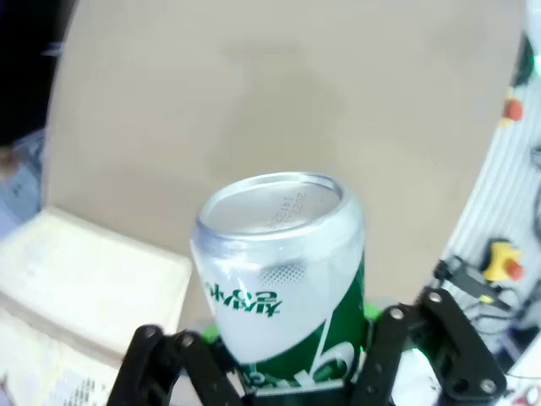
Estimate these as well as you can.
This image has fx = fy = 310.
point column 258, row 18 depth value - 29.7 cm
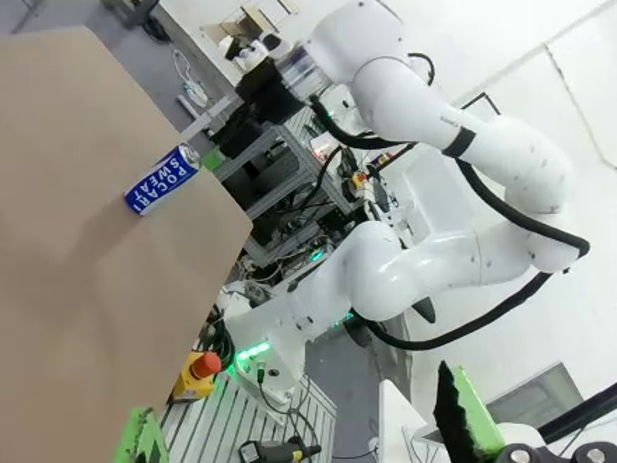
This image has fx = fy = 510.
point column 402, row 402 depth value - 135.7 cm
